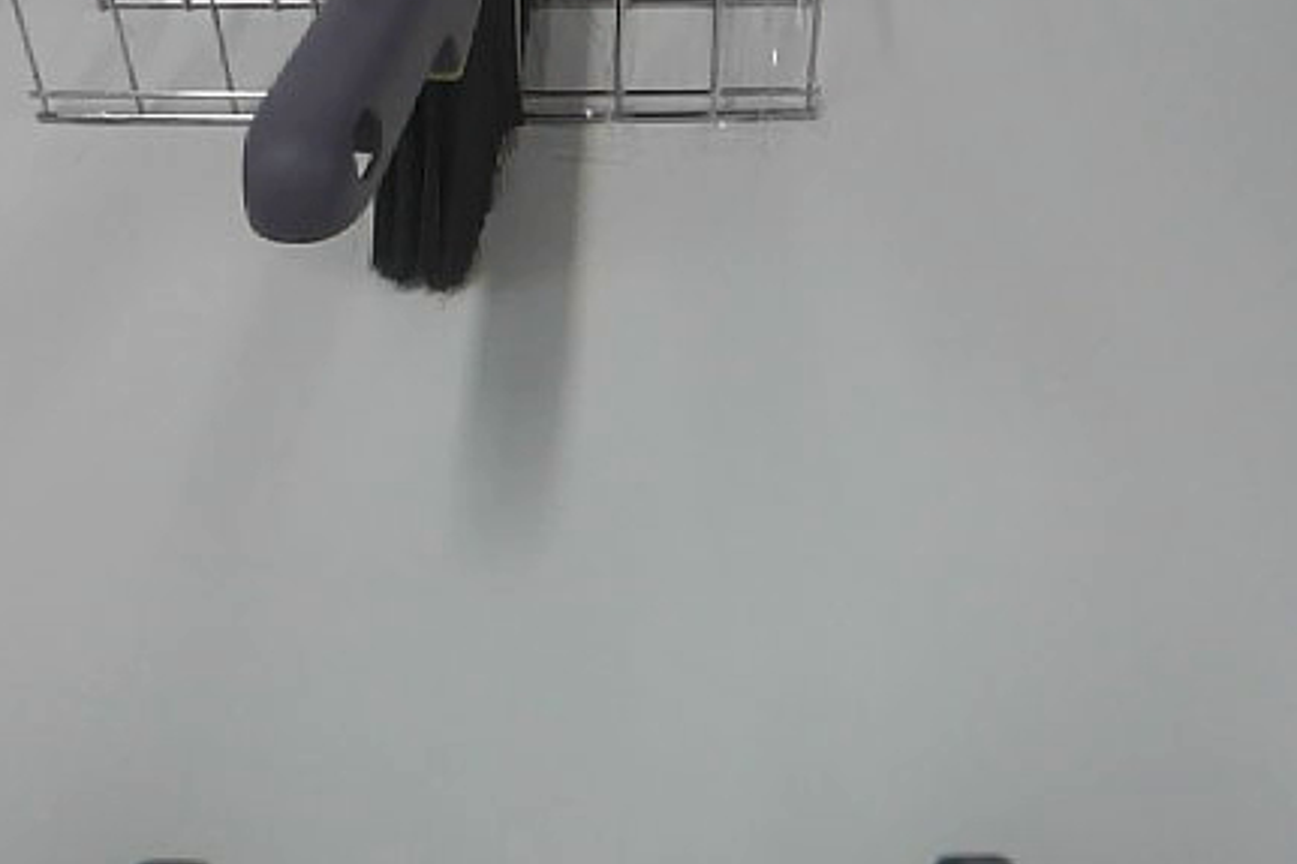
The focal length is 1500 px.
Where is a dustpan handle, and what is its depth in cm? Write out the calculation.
Position in the image: (392, 25)
Edges: (311, 24), (418, 91)
Size in pixels = sqrt((418 - 311)^2 + (91 - 24)^2) = 126 px
Real size ≈ 3.0 cm
Distance from the camera = focal length * real size / size in pixels = 1500 * 3.0 / 126 = 35.7 cm
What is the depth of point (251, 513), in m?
0.458
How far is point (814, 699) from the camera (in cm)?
41.1
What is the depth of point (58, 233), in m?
0.544
